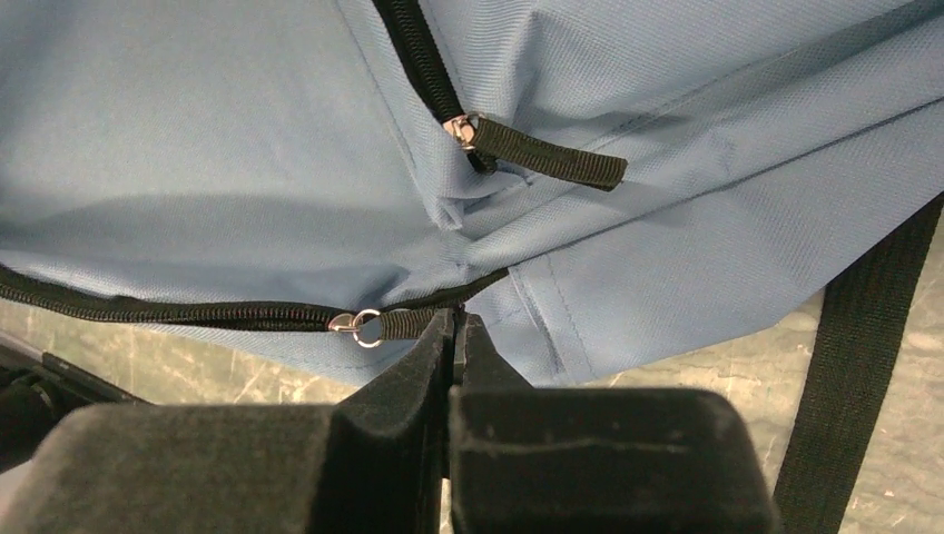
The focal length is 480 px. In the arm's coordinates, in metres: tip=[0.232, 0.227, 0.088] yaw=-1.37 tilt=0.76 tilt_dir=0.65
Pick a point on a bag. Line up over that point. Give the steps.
Bag: at (202, 134)
Going straight down, the gripper lands at: (522, 282)
Offset right in the image: about -0.137 m
Offset up in the image: about 0.063 m
Image right, in the arm's axes = (cos(yaw), sin(yaw)) = (cos(-1.37), sin(-1.37)) = (0.199, -0.980)
Image up, in the arm's axes = (-sin(yaw), cos(yaw)) = (0.980, 0.199)
Move = offset right * image right + offset up * image up = -0.137 * (0.199, -0.980) + 0.063 * (0.980, 0.199) = (0.034, 0.147) m
Target = tip + move = (0.232, 0.227) + (0.034, 0.147) = (0.266, 0.374) m
Length of the move = sqrt(0.034^2 + 0.147^2) = 0.151 m
Lined up already (within 0.02 m)? 0.151 >= 0.02, so no
